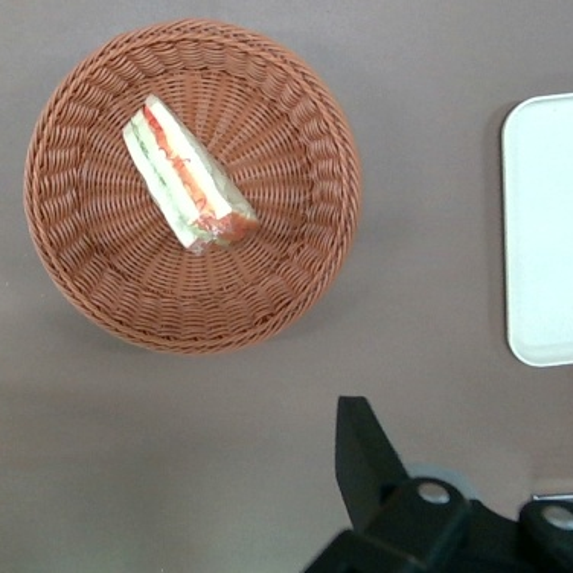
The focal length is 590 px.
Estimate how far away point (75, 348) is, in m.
0.598
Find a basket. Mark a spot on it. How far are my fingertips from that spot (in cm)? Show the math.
Where the fingertips would meet: at (167, 404), depth ≈ 16.3 cm
Basket: at (249, 99), depth ≈ 54.0 cm
Ahead = object depth - fingertip depth = 54.0 - 16.3 = 37.7 cm
Right of the fingertips ≈ 4.7 cm
Down from the fingertips ≈ -15.8 cm
Distance = √(ahead² + right² + down²) = √(37.7² + 4.7² + (-15.8)²) = 41.1 cm
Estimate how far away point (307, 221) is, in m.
0.552
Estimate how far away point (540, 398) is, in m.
0.600
